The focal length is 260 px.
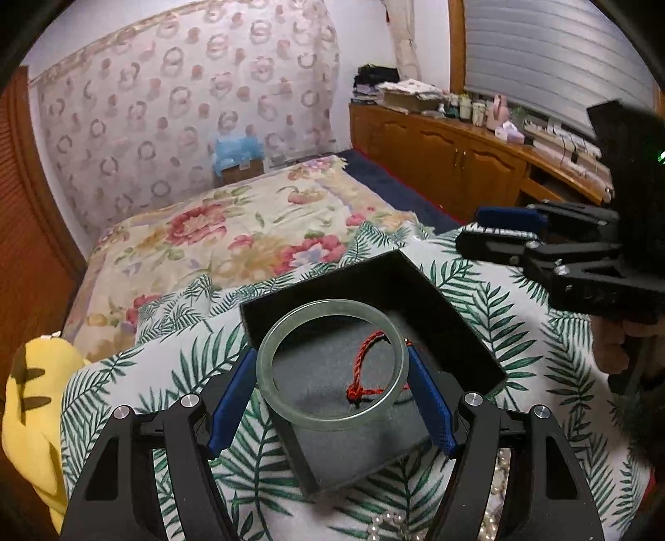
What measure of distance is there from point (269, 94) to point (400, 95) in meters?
0.931

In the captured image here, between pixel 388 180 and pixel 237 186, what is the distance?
706 millimetres

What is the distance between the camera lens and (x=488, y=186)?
108.3 centimetres

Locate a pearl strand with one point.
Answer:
(393, 520)

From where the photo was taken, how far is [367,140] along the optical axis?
5.939 ft

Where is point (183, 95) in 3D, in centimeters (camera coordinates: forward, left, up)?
(115.9, 101.1, 127.0)

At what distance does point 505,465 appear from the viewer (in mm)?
117

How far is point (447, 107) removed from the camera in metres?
1.292

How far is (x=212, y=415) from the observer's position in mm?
67

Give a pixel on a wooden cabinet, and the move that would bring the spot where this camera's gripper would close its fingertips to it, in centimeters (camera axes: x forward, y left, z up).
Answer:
(457, 158), offset (104.9, -70.0, 72.8)

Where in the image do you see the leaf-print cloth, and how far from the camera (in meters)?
(520, 300), 0.221 meters

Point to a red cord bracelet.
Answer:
[366, 366]

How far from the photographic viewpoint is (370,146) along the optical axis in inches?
71.36

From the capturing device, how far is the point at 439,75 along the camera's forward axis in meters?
1.294

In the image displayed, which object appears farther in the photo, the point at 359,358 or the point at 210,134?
the point at 210,134

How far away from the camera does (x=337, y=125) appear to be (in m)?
1.866

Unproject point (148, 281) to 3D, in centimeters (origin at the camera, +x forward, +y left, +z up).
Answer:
(67.5, 59.7, 0.5)

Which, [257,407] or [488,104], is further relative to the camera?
[488,104]

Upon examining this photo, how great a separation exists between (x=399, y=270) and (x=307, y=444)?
0.480 feet

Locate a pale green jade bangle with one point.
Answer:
[266,366]

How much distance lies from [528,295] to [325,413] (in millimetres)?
245

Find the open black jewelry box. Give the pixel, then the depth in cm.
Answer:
(449,316), 15.8 cm

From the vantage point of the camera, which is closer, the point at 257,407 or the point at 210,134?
the point at 257,407
